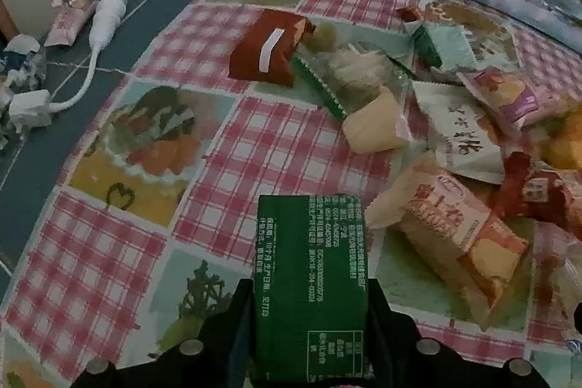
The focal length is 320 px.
(1) I'm curious how wide the green packet at (311, 253) is. A rough figure will do.
Solution: 4 centimeters
(2) Estimate depth: the red wrapper at (571, 200).
A. 14 centimeters
B. 8 centimeters
Solution: A.
